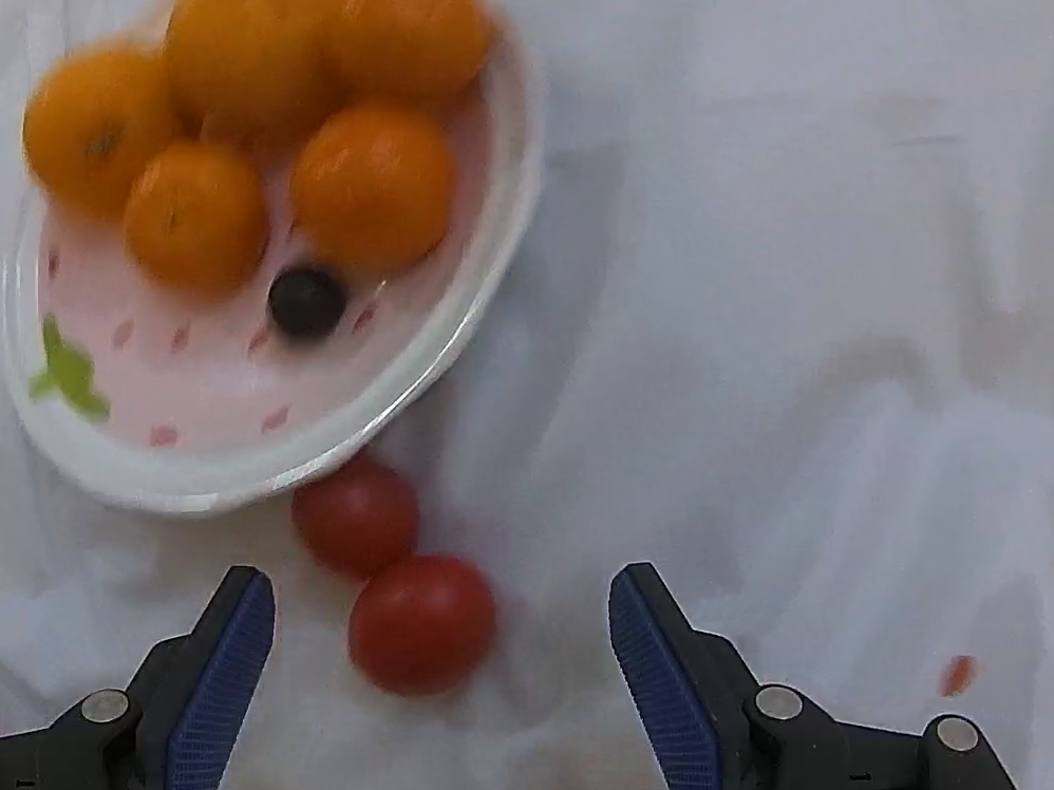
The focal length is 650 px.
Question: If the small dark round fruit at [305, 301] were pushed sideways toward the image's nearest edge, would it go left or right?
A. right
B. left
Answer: B

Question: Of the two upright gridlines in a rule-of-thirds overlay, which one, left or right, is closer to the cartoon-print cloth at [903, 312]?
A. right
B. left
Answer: A

